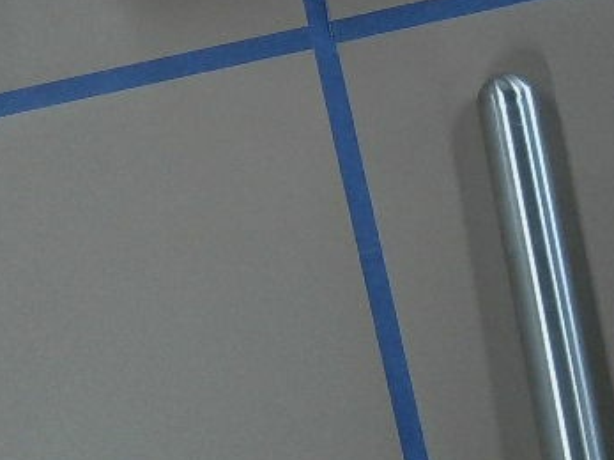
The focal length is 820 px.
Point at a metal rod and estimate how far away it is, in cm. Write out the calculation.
Location: (554, 360)
Endpoints: (517, 315), (574, 304)
Apparent size = √((574 − 517)² + (315 − 304)²) = 58 px
Actual size ≈ 2.3 cm
Depth = focal length × actual size / apparent size = 820 × 2.3 / 58 = 32.5 cm
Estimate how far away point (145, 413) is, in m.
0.344
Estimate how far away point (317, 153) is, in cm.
34.7
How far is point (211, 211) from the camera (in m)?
0.346
